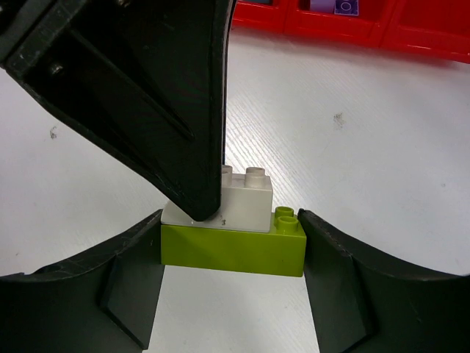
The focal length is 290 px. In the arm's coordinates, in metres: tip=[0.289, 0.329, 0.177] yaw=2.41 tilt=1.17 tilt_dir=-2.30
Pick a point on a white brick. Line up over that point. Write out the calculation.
White brick: pixel (249, 205)
Where the gripper would land: (232, 215)
Offset right in the image: about 0.007 m
Offset up in the image: about 0.000 m
Image right, in the arm's axes = (cos(yaw), sin(yaw)) = (cos(2.41), sin(2.41)) = (-0.744, 0.668)
Image up, in the arm's axes = (-sin(yaw), cos(yaw)) = (-0.668, -0.744)
Move = offset right * image right + offset up * image up = 0.007 * (-0.744, 0.668) + 0.000 * (-0.668, -0.744) = (-0.005, 0.005) m
New position = tip + move = (0.289, 0.329) + (-0.005, 0.005) = (0.284, 0.334) m
Length of the move = sqrt((-0.005)^2 + 0.005^2) = 0.007 m
Lined up to begin with (within 0.02 m)? 0.007 < 0.02, so yes
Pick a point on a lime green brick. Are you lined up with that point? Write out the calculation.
Lime green brick: pixel (233, 251)
Where the gripper would land: (232, 215)
Offset right in the image: about 0.000 m
Offset up in the image: about -0.018 m
Image right, in the arm's axes = (cos(yaw), sin(yaw)) = (cos(2.41), sin(2.41)) = (-0.744, 0.668)
Image up, in the arm's axes = (-sin(yaw), cos(yaw)) = (-0.668, -0.744)
Move = offset right * image right + offset up * image up = 0.000 * (-0.744, 0.668) + (-0.018) * (-0.668, -0.744) = (0.012, 0.013) m
New position = tip + move = (0.289, 0.329) + (0.012, 0.013) = (0.301, 0.342) m
Length of the move = sqrt(0.012^2 + 0.013^2) = 0.018 m
Lined up (within 0.02 m)? 0.018 < 0.02, so yes
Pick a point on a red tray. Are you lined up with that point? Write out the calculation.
Red tray: pixel (367, 31)
Where the gripper would land: (232, 215)
Offset right in the image: about 0.161 m
Offset up in the image: about 0.249 m
Image right, in the arm's axes = (cos(yaw), sin(yaw)) = (cos(2.41), sin(2.41)) = (-0.744, 0.668)
Image up, in the arm's axes = (-sin(yaw), cos(yaw)) = (-0.668, -0.744)
Move = offset right * image right + offset up * image up = 0.161 * (-0.744, 0.668) + 0.249 * (-0.668, -0.744) = (-0.286, -0.078) m
New position = tip + move = (0.289, 0.329) + (-0.286, -0.078) = (0.003, 0.251) m
Length of the move = sqrt((-0.286)^2 + (-0.078)^2) = 0.296 m
Lined up (within 0.02 m)? 0.296 >= 0.02, so no
